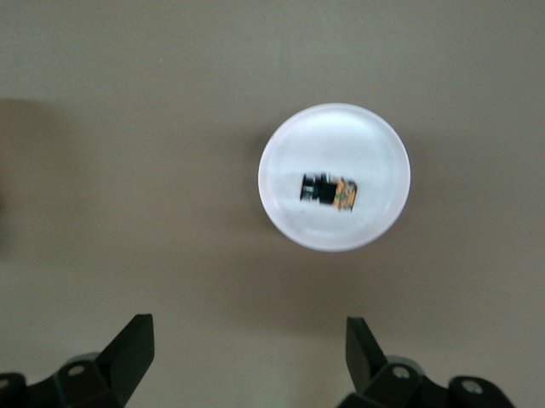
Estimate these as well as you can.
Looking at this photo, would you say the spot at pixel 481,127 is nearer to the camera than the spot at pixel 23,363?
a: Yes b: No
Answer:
a
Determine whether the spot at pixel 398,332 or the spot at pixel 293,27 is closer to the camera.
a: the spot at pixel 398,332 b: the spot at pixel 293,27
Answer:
b
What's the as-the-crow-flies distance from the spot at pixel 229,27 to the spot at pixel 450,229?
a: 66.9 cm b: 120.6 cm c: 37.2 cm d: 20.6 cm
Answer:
c
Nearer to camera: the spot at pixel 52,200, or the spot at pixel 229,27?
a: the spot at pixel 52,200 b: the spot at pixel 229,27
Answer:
b
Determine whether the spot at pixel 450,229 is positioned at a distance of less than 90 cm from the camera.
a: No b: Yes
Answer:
b
